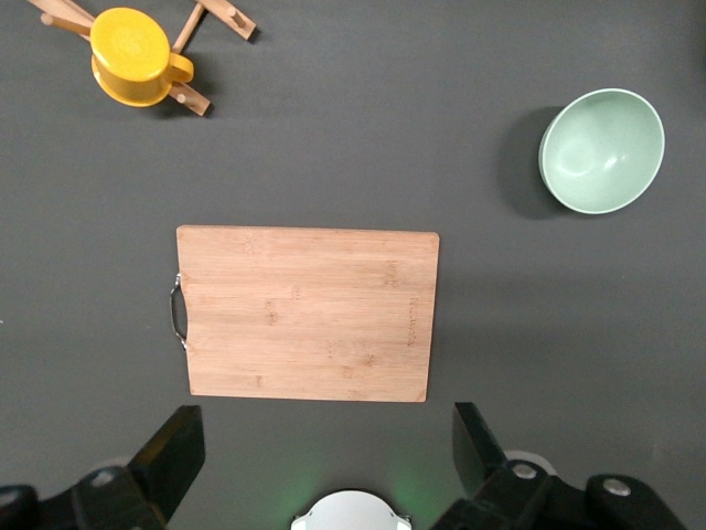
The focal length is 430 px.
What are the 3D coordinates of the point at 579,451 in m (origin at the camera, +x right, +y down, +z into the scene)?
(0.333, 0.270, 0.632)

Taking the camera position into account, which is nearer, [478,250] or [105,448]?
[478,250]

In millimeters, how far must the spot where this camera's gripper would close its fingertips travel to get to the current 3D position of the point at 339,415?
476

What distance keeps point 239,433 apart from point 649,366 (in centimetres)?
59.3

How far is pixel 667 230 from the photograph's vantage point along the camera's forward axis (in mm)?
546

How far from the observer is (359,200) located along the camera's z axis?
53.7 cm

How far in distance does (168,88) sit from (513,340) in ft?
1.73

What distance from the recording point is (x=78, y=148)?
0.52m

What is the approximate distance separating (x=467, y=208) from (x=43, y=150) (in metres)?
0.53

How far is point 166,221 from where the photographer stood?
0.54m

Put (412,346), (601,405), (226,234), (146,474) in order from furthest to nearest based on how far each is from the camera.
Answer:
1. (601,405)
2. (412,346)
3. (226,234)
4. (146,474)

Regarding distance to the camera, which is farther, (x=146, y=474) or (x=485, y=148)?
(x=485, y=148)

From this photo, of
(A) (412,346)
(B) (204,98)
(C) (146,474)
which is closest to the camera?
(C) (146,474)

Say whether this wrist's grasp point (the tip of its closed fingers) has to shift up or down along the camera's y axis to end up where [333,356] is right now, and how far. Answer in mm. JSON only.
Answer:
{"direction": "down", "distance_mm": 55}

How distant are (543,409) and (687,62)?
1.552 feet

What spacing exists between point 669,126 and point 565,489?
1.875ft

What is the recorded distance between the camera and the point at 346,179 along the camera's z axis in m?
0.53

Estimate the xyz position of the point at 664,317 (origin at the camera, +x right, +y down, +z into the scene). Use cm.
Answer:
(42.0, 6.5, 57.8)

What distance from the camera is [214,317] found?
0.57 meters

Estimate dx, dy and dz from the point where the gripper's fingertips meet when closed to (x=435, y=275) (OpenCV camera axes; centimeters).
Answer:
(11.1, -5.5, 38.4)

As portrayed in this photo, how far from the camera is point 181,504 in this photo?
659mm

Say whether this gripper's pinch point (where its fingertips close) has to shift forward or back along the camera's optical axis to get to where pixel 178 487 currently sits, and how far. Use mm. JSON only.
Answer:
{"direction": "back", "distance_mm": 35}

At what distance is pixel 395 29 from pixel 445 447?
0.56 meters

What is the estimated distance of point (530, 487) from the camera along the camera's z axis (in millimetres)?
98

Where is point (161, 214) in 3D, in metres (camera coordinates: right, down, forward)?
(-0.247, -0.070, 0.541)

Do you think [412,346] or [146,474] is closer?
[146,474]

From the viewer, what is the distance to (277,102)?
506 millimetres
